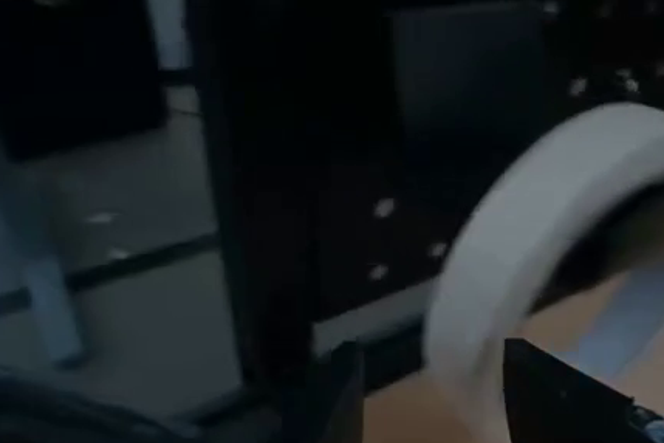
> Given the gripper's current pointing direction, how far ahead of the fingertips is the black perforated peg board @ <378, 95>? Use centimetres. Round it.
~6 centimetres.
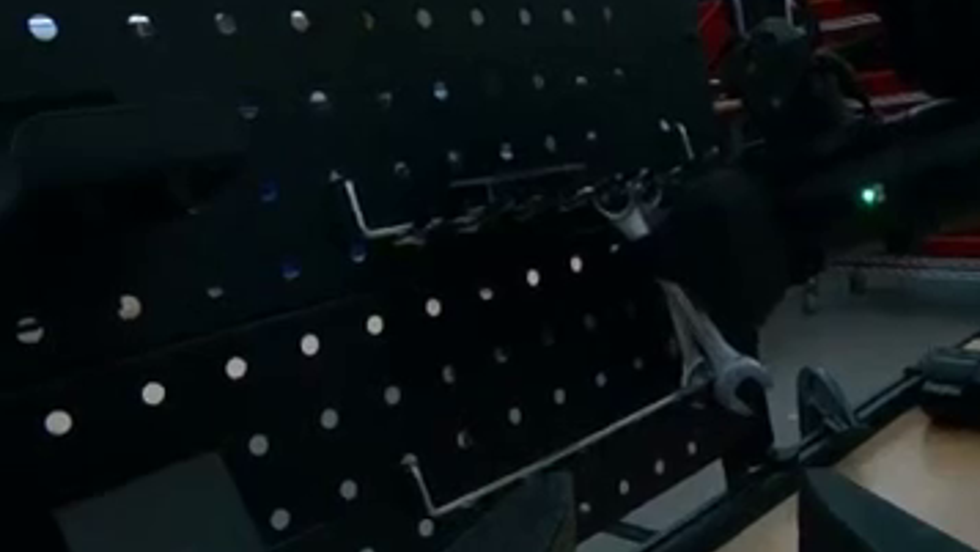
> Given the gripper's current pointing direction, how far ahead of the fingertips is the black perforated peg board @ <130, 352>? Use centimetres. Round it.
~20 centimetres.
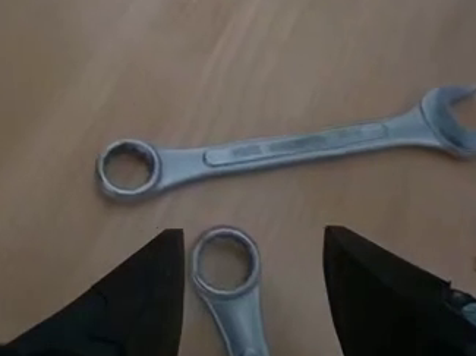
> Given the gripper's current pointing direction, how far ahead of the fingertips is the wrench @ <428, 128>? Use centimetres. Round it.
~7 centimetres.
